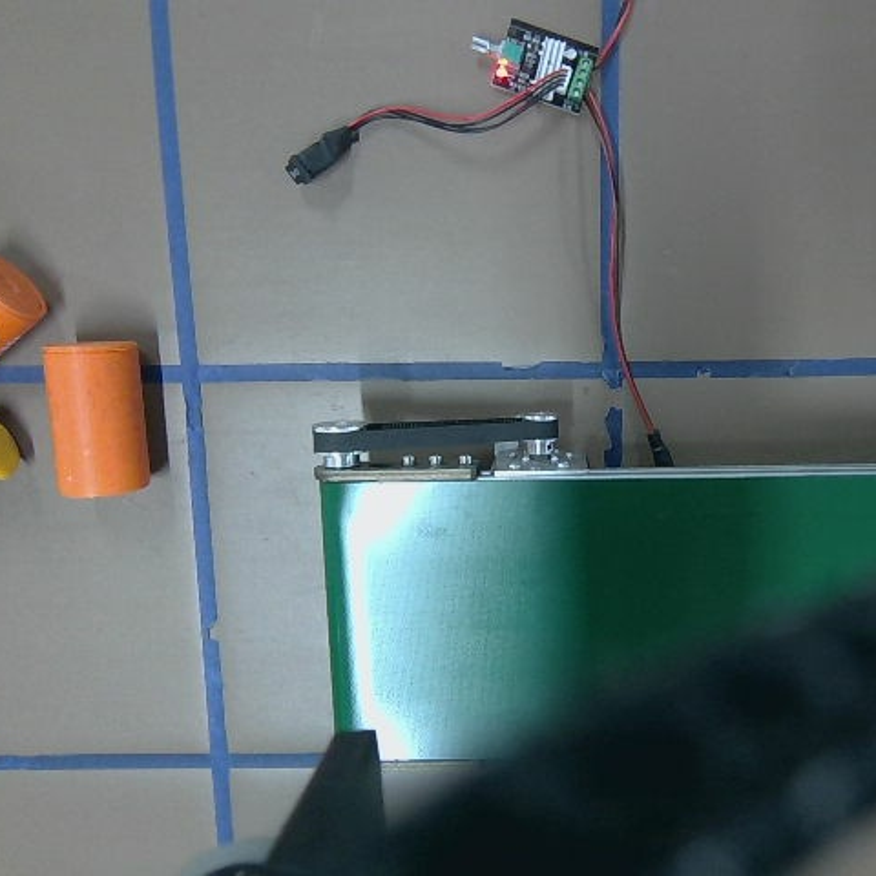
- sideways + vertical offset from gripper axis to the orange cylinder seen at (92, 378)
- About 26.4 cm to the left and 5.8 cm up.
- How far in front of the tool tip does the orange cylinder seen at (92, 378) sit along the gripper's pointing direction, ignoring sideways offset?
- 29.2 cm along the approach axis.
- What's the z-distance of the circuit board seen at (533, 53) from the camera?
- It's 45.0 cm away.
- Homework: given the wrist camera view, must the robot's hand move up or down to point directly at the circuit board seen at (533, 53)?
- Up, toward the circuit board seen at (533, 53).
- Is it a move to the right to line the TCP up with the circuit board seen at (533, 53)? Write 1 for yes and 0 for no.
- 0
